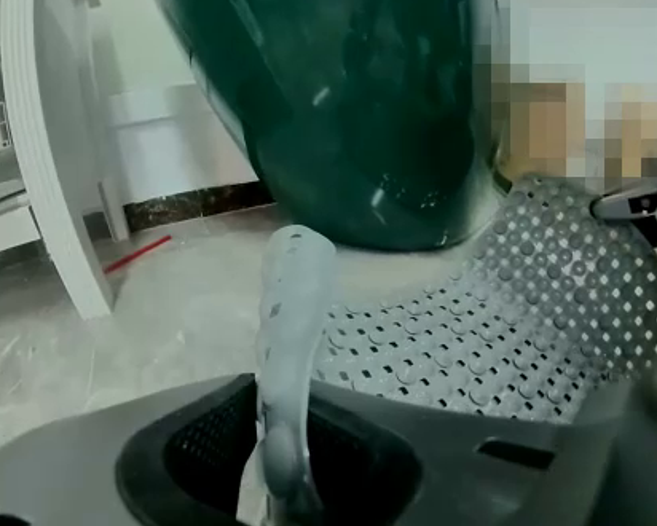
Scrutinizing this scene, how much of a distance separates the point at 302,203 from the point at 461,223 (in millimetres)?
315

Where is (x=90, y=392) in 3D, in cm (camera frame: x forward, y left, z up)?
(15.3, 23.5, -14.3)

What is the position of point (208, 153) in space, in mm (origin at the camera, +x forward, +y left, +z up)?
(589, 330, 318)

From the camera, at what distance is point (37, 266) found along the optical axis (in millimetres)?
352

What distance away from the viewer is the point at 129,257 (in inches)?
16.47

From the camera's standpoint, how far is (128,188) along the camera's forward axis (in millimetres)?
500

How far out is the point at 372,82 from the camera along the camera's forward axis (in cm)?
27.0

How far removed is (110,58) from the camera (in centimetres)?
45.6

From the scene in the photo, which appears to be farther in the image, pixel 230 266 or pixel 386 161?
pixel 230 266

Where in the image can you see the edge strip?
(291, 314)

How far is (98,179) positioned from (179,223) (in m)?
0.261

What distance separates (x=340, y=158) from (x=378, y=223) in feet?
0.445

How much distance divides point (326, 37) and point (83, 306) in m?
0.494

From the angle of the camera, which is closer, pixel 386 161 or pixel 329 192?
pixel 386 161

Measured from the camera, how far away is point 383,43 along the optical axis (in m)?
0.235

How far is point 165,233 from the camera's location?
541mm

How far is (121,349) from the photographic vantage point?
213 millimetres

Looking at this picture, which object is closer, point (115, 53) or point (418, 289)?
point (418, 289)
